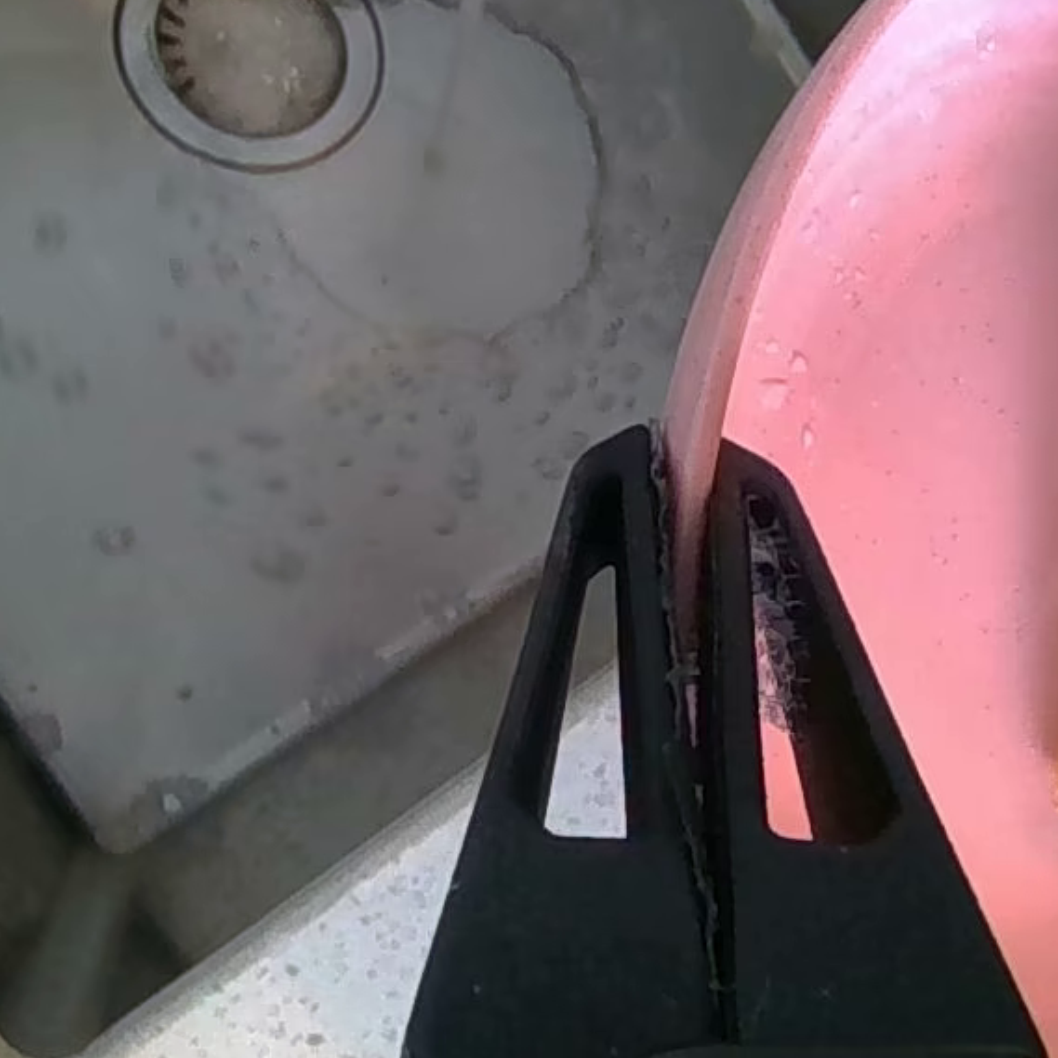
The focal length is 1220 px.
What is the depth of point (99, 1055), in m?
0.283
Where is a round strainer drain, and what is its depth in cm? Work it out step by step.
Location: (250, 52)
Endpoints: (118, 47), (380, 47)
Size in the image = 380 − 118 = 262 px
Physical size ≈ 11.2 cm
Depth = focal length × physical size / size in the image = 1220 × 11.2 / 262 = 52.2 cm
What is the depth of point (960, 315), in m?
0.183
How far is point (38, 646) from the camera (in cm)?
47.1
